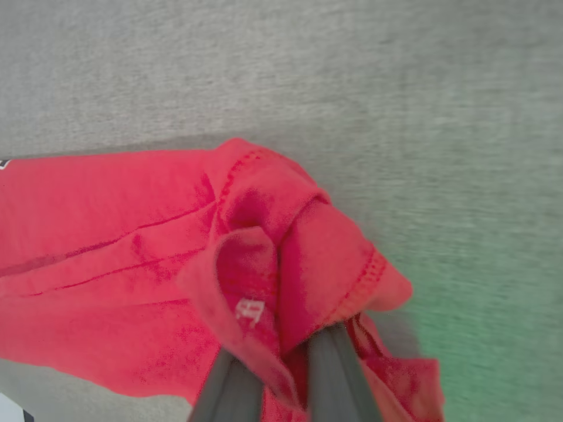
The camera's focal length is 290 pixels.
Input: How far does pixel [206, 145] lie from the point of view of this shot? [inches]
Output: Somewhere near 5.1 in.
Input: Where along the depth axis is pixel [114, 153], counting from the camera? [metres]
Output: Roughly 0.155 m from the viewpoint.
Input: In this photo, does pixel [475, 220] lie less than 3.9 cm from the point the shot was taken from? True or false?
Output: False.
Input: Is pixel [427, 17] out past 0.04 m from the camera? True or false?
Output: True.
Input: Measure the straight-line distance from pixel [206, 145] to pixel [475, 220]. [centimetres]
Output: Straight line: 10.8 cm.
